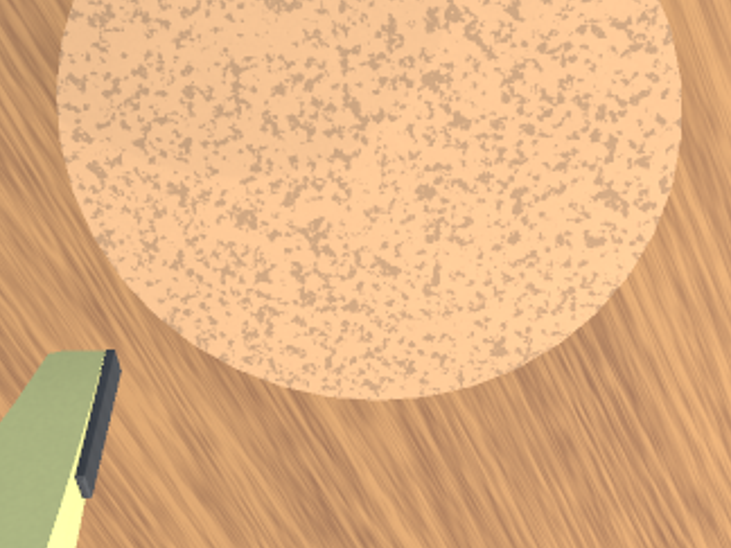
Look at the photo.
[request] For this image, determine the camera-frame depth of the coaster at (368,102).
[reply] 19.1 centimeters.
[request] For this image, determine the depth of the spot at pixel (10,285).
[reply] 21.5 centimeters.
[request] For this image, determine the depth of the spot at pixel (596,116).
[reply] 18.9 centimeters.
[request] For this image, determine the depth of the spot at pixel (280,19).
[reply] 18.5 centimeters.
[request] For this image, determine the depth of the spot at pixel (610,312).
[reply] 21.0 centimeters.
